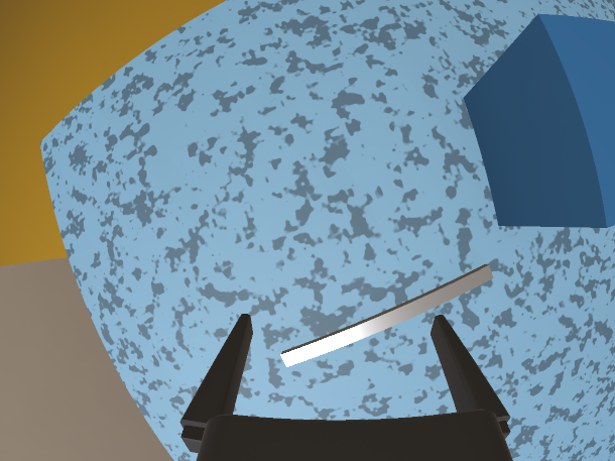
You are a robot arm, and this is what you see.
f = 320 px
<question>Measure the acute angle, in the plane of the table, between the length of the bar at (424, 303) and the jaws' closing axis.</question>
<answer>25 degrees</answer>
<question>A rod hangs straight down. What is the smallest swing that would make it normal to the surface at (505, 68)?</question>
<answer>90 degrees</answer>
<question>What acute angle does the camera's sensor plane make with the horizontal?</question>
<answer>7 degrees</answer>
